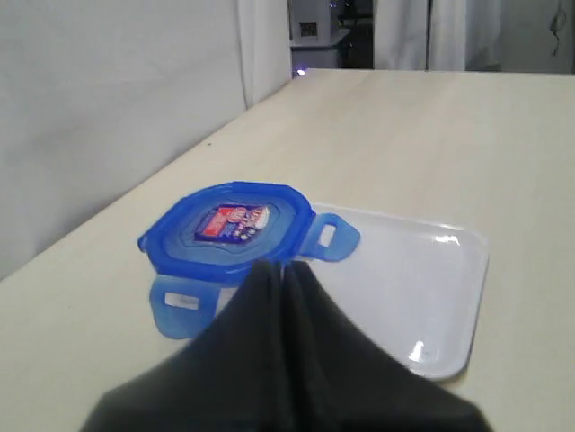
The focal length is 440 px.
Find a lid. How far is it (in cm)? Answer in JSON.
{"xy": [228, 225], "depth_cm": 23.0}
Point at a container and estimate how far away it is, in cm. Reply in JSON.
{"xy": [202, 247], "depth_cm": 21.7}
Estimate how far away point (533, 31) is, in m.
2.095
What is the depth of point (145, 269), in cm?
48.4
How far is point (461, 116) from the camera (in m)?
0.721
